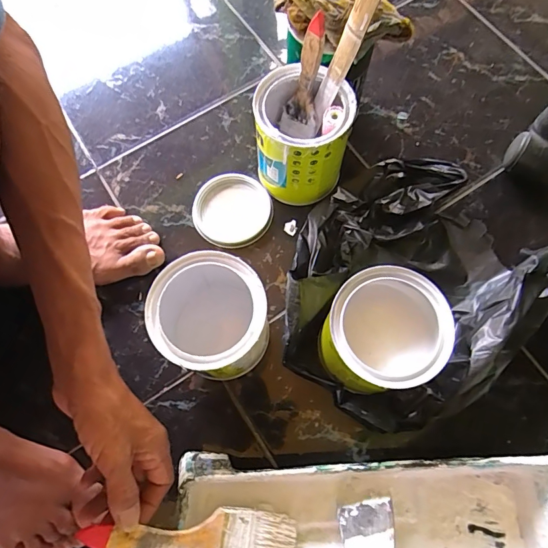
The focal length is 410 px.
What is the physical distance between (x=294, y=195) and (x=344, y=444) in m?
0.29

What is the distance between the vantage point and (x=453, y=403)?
417 mm

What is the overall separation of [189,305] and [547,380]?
0.41 m

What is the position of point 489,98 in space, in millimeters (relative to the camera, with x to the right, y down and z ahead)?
(297, -243, 570)

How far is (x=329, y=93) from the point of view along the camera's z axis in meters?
0.44

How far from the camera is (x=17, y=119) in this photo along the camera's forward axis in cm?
28.0

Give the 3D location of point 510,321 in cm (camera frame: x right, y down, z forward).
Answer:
(23.1, 4.7, 40.3)

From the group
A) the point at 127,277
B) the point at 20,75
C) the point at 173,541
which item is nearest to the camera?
the point at 20,75

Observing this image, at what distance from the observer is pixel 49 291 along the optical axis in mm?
304

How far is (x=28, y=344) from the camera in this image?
50.1 cm

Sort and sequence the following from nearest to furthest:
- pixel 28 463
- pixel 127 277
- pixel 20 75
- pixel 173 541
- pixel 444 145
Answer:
pixel 20 75 → pixel 173 541 → pixel 28 463 → pixel 127 277 → pixel 444 145

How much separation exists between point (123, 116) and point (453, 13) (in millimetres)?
522

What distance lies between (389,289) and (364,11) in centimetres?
25.0

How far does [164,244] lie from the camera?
51.1 centimetres

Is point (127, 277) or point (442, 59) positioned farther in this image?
point (442, 59)

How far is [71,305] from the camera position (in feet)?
0.99

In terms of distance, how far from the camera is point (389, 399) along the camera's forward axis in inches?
17.13

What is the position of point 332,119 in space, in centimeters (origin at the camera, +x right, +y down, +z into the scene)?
(6.2, -16.5, 43.8)

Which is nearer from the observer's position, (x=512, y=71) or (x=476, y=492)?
(x=476, y=492)

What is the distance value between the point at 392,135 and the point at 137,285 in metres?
0.39

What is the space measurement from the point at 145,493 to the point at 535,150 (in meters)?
0.56

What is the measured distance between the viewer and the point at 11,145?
0.28m

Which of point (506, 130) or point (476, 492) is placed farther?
point (506, 130)
